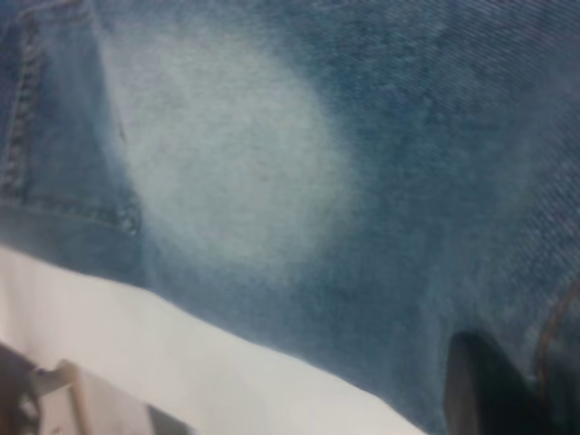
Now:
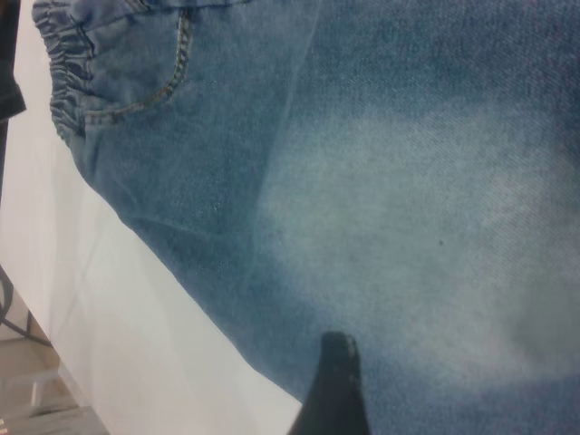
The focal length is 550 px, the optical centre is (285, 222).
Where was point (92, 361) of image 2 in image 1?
[15, 310]
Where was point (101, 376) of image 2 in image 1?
[24, 316]
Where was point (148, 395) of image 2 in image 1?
[46, 293]
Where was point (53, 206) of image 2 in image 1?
out of view
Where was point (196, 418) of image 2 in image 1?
[69, 272]
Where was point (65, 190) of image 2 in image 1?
out of view
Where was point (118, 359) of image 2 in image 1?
[23, 286]
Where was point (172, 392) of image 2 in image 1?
[53, 270]
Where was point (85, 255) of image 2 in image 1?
out of view
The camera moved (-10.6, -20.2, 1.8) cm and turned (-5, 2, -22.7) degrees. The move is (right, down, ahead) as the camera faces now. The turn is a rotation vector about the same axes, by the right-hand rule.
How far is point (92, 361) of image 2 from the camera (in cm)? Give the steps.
Same point in image 1: (15, 310)
Lens distortion: small
Corrected for the turn = (15, 310) rotated by (5, -2, 22.7) degrees = (-12, 148)
Disparity in y = 148 − 361 = -213 px
Pixels from centre = 148 − 222 = -74 px
Depth = (focal length × move down − pixels from centre × move ahead) ÷ disparity = (550 × (-20.2) − (-74) × 1.8) ÷ (-213) = (-11110 − (-133.2)) ÷ (-213) = -10976.8 ÷ (-213) = 51.5 cm
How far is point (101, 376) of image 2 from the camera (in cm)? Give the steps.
Same point in image 1: (24, 316)
Lens distortion: small
Corrected for the turn = (24, 316) rotated by (5, -2, 22.7) degrees = (-6, 157)
Disparity in y = 157 − 376 = -219 px
Pixels from centre = 157 − 222 = -65 px
Depth = (focal length × move down − pixels from centre × move ahead) ÷ disparity = (550 × (-20.2) − (-65) × 1.8) ÷ (-219) = (-11110 − (-117)) ÷ (-219) = -10993 ÷ (-219) = 50.2 cm
